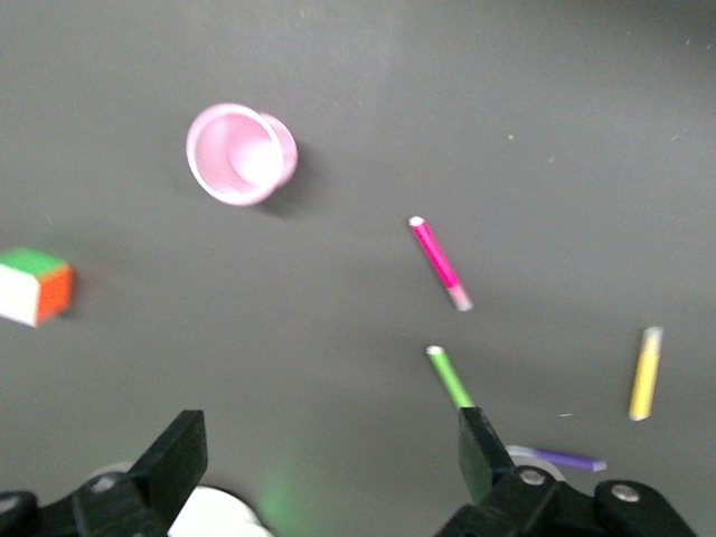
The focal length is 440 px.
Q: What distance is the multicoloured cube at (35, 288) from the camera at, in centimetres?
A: 50.0 centimetres, roughly.
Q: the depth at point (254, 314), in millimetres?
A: Approximately 562 millimetres.
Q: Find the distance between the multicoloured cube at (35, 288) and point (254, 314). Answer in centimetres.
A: 25.2 centimetres or so.
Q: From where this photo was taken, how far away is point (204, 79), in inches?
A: 18.9 inches or so.
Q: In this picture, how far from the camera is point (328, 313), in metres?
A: It's roughly 0.557 metres from the lens.
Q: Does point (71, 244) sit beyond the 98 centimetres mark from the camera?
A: No
